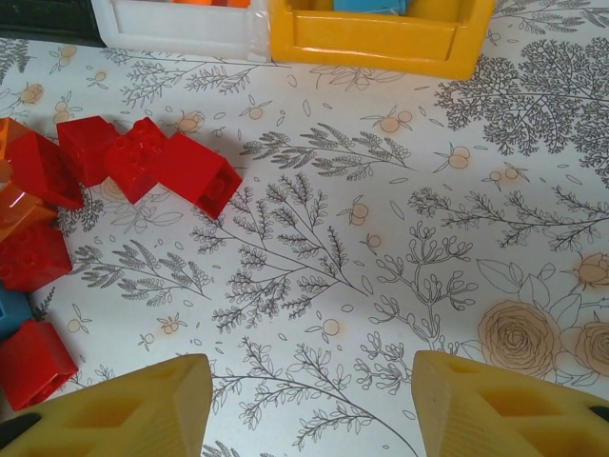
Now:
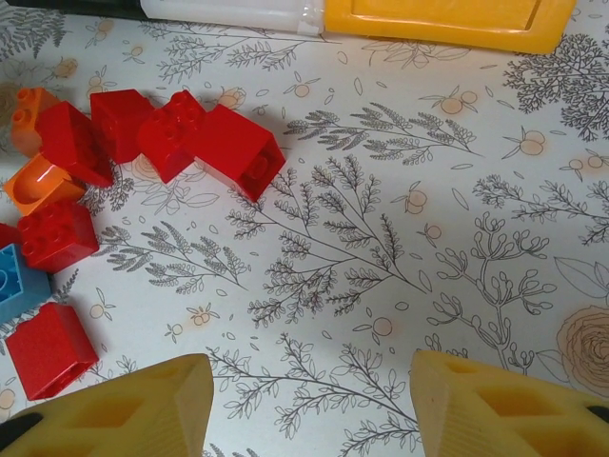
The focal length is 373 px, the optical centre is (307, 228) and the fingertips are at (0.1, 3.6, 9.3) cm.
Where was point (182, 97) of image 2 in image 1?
[144, 125]
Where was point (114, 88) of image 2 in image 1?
[80, 114]
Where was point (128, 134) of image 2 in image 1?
[95, 160]
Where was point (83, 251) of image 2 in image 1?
[58, 271]
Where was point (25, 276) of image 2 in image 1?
[4, 298]
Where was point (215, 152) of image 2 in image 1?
[176, 177]
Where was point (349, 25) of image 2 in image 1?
[294, 55]
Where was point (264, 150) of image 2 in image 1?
[221, 173]
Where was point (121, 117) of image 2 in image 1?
[87, 145]
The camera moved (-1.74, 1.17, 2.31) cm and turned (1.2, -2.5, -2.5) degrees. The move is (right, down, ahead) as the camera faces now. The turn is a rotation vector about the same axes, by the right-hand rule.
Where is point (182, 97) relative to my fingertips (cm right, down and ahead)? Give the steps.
In image 1: (144, 125)
Lens distortion: small
Without the rotation = (144, 125) rotated by (-1.2, 2.5, 2.5) degrees = (168, 129)
Disparity in y = 129 - 97 = 32 px
Pixels from centre = 129 - 228 = -99 px
Depth = (focal length × move down - pixels from centre × move ahead) / disparity = (373 × 1.17 - (-99) × 2.31) / 32 = (436.41 - (-228.69)) / 32 = 665.1 / 32 = 20.8 cm
Right of the camera = (x - centre x) × depth / focal length = (182 - 307) × 20.8 / 373 = -7.0 cm
Down from the camera = (y - centre y) × depth / focal length = (97 - 228) × 20.8 / 373 = -7.3 cm
Offset = (right, down, depth) - fingertips = (-7.0, -7.3, 20.8) - (0.1, 3.6, 9.3) = (-7.1, -10.9, 11.5) cm
If I closed now, would that point be between the fingertips? no
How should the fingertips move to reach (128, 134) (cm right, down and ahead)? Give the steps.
In image 1: (95, 160)
Lens distortion: small
Without the rotation = (95, 160) rotated by (-1.2, 2.5, 2.5) degrees = (120, 161)
Disparity in y = 161 - 134 = 27 px
Pixels from centre = 161 - 228 = -67 px
Depth = (focal length × move down - pixels from centre × move ahead) / disparity = (373 × 1.17 - (-67) × 2.31) / 27 = (436.41 - (-154.77)) / 27 = 591.18 / 27 = 21.9 cm
Right of the camera = (x - centre x) × depth / focal length = (128 - 307) × 21.9 / 373 = -10.5 cm
Down from the camera = (y - centre y) × depth / focal length = (134 - 228) × 21.9 / 373 = -5.5 cm
Offset = (right, down, depth) - fingertips = (-10.5, -5.5, 21.9) - (0.1, 3.6, 9.3) = (-10.6, -9.1, 12.6) cm
If I closed now, would that point be between the fingertips? no
